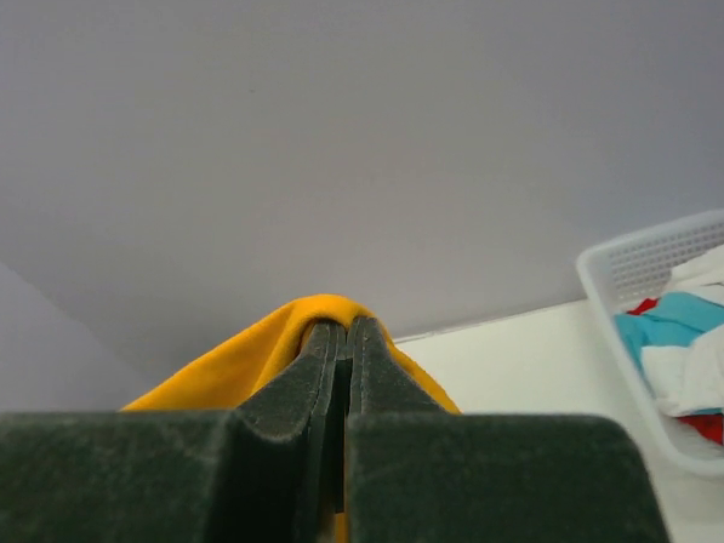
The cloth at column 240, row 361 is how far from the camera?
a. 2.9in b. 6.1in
b
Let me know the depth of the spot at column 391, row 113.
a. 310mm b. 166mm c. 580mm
c
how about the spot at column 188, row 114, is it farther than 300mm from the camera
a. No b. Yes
b
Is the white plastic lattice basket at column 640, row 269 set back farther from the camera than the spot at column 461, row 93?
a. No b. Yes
b
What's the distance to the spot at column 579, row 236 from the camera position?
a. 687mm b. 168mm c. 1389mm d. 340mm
a
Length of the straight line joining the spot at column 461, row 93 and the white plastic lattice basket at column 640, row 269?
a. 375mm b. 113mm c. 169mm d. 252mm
a
